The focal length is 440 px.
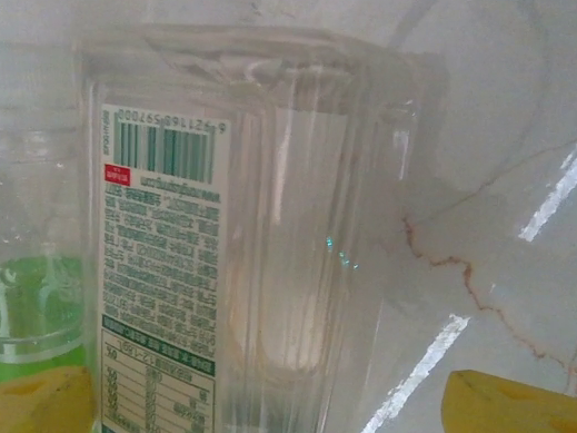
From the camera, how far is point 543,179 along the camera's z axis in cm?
11.2

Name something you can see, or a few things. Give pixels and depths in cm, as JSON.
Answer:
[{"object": "white printed label", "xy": [168, 266], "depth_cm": 7.9}]

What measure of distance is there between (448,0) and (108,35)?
3.60 inches

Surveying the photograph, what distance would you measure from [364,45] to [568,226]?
6.9cm

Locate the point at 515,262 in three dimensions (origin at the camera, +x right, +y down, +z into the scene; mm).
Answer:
(60, 12, 118)

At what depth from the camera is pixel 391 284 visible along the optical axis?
0.412 feet

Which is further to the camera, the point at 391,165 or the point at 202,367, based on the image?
the point at 391,165

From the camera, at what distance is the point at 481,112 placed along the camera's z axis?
0.365ft

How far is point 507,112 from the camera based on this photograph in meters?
0.11

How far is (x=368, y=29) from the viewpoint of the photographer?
11.1 cm

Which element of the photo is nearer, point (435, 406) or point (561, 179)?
point (561, 179)

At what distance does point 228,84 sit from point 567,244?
0.10 metres

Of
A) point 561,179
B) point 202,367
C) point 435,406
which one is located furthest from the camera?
point 435,406

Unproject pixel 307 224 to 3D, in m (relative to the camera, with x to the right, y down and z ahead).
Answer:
(0.005, 0.002, 0.124)

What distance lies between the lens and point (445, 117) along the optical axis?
0.371 feet

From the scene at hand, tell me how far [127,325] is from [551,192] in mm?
105

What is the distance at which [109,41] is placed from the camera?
12.5 cm

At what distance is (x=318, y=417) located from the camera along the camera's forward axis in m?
0.14
